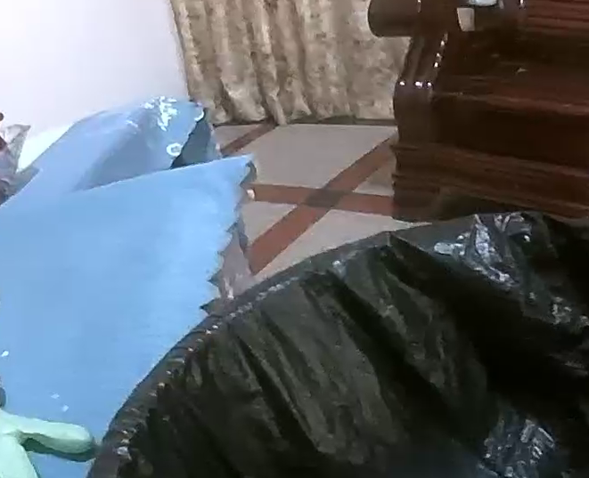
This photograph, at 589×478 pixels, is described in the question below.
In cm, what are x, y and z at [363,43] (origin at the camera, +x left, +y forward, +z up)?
(-26.4, 222.4, 84.9)

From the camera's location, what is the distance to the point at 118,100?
2.457m

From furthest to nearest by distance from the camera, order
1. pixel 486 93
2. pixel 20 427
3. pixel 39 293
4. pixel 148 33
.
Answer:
pixel 148 33 → pixel 486 93 → pixel 39 293 → pixel 20 427

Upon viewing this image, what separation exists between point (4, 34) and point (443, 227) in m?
2.210

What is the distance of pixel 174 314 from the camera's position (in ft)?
1.264

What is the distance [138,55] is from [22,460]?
8.363 ft

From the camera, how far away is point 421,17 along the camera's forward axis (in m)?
1.210

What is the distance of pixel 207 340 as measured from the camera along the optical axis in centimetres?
29.8

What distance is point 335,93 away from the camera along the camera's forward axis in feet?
7.876

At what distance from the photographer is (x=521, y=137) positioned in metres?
1.172

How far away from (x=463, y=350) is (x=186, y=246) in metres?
0.254

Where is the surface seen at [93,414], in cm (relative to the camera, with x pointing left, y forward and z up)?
(12.6, 30.8, -10.1)

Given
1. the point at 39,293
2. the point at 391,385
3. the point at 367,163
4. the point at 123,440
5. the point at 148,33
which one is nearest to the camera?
the point at 123,440

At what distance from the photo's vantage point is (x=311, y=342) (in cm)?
32.3

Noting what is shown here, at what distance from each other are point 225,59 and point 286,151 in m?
0.747

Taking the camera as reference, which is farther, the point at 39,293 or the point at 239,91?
the point at 239,91

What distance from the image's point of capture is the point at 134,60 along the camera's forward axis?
250.9 centimetres

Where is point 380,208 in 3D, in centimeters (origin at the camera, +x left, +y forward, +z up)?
(-24.5, 157.4, 9.1)

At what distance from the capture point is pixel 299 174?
1.934m

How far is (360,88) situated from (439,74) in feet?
3.552

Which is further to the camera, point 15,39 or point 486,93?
point 15,39

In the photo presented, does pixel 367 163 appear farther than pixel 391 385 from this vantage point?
Yes

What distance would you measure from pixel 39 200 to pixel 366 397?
617 mm
